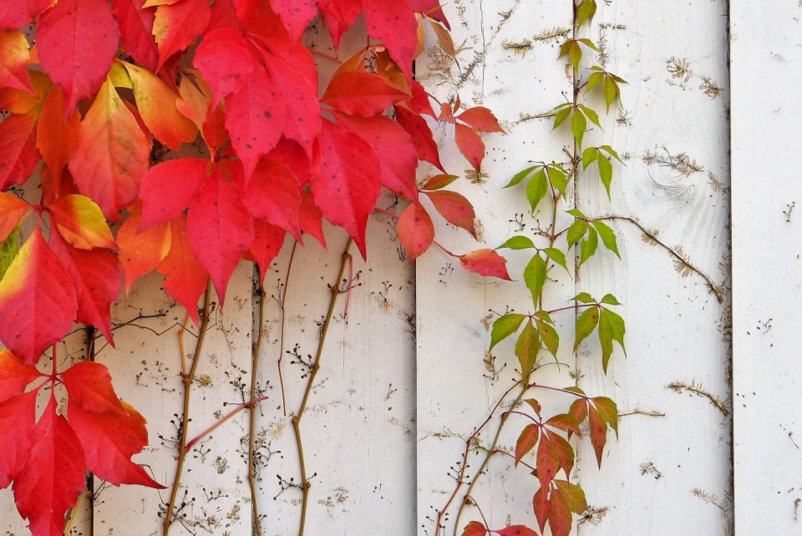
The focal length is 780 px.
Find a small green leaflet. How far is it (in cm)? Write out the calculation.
Pixel: (527, 348)
Opposite edges: (525, 376), (530, 319)
Size in the image = √((530 - 525)² + (376 - 319)²) = 57 px
Real size ≈ 4.6 cm
Depth = focal length × real size / size in the image = 780 × 4.6 / 57 = 62.9 cm
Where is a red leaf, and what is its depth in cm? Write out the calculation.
Pixel: (220, 230)
Opposite edges: (216, 169), (221, 305)
Size in the image = √((221 - 216)² + (305 - 169)²) = 136 px
Real size ≈ 8.5 cm
Depth = focal length × real size / size in the image = 780 × 8.5 / 136 = 48.8 cm
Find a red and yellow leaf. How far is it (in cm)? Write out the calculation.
Pixel: (109, 154)
Opposite edges: (109, 80), (111, 220)
Size in the image = √((111 - 109)² + (220 - 80)²) = 140 px
Real size ≈ 9.2 cm
Depth = focal length × real size / size in the image = 780 × 9.2 / 140 = 51.3 cm
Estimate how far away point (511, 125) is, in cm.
65.4
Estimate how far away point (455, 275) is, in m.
0.653
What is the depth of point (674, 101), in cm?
65.9
